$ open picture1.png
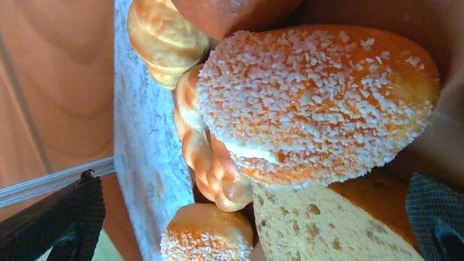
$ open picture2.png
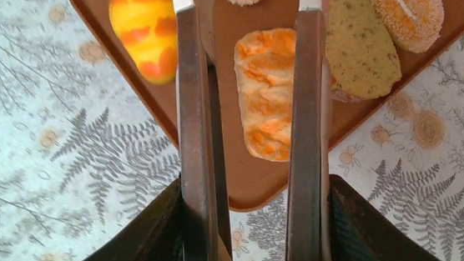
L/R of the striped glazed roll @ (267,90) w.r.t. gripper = Right.
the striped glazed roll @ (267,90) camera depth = 26.4 cm.
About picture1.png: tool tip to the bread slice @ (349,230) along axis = 1.0 cm.
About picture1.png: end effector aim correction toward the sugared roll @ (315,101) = 1.7 cm right / 2.4 cm up.
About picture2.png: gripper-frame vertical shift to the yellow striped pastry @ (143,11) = 0.7 cm up.
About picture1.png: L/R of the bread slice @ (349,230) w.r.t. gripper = Right.
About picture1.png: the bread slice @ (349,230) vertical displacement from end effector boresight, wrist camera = 3.0 cm down.
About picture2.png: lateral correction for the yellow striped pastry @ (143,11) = Left.
